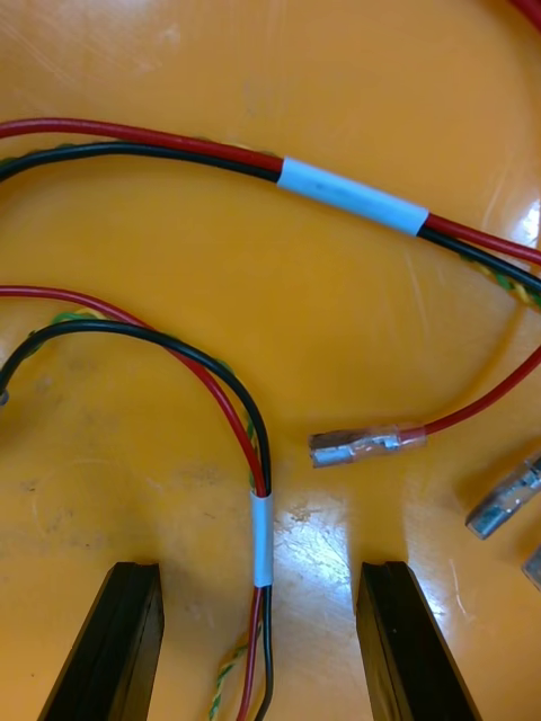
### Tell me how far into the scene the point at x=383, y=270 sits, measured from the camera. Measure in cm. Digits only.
7.5

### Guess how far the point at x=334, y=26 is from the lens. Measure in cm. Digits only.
6.3

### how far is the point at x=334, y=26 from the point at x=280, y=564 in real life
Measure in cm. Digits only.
10.2

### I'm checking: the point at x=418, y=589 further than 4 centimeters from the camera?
yes

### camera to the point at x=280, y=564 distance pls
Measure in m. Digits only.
0.101

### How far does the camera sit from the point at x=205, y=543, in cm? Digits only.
10.0

